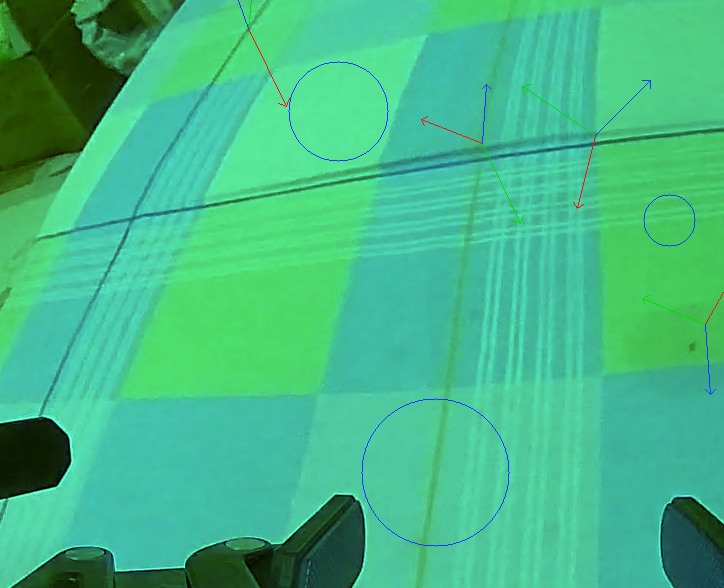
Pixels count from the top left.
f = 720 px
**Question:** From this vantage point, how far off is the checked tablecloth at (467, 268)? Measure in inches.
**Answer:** 15.9

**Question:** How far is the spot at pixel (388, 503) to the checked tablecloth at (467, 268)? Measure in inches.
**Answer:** 5.7

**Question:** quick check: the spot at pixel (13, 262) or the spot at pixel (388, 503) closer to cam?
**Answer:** spot at pixel (388, 503)

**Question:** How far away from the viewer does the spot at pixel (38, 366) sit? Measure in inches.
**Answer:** 19.9

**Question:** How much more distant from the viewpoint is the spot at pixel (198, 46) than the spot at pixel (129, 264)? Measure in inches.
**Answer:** 8.4

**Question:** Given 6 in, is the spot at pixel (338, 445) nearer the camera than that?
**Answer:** No

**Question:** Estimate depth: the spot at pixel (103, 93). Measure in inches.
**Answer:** 55.9

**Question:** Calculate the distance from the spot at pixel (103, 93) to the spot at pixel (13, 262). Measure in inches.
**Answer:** 16.3

